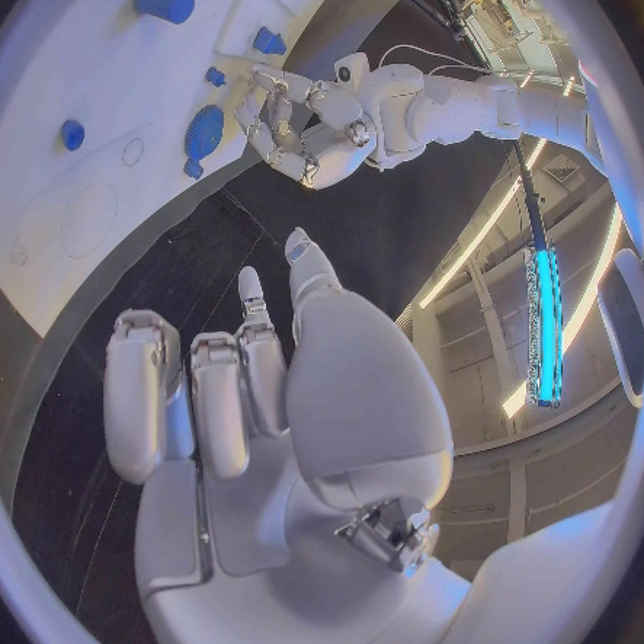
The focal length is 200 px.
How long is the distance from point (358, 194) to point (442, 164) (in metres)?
0.535

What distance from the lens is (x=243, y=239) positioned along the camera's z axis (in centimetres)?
78.7

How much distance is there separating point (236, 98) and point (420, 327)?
8.232 ft

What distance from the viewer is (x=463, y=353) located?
7.847 feet

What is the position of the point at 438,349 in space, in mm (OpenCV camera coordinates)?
(1630, 318, 2498)

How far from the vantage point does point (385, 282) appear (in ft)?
4.006

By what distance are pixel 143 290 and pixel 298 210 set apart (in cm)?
72.9

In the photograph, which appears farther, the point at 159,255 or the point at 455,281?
the point at 455,281

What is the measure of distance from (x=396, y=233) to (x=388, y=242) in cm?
5.9

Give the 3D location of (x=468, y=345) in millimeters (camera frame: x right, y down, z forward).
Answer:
(2058, 276, 2336)

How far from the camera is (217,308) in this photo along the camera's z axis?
721 mm

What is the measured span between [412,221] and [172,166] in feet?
3.784

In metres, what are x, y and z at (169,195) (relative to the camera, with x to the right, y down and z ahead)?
(-0.198, -0.133, 0.186)

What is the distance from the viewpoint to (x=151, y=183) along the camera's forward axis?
143 mm

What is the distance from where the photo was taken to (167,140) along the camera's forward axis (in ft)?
0.415

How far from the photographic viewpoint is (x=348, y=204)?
0.924 m

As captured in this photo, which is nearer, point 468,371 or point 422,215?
point 422,215

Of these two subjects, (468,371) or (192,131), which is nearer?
(192,131)

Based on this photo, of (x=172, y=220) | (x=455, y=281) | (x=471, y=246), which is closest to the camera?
(x=172, y=220)

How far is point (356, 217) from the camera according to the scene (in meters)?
0.967

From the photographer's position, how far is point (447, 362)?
255.9cm

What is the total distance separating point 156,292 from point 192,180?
0.508m

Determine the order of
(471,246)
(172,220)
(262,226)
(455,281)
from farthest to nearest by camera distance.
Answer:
(455,281) → (471,246) → (262,226) → (172,220)
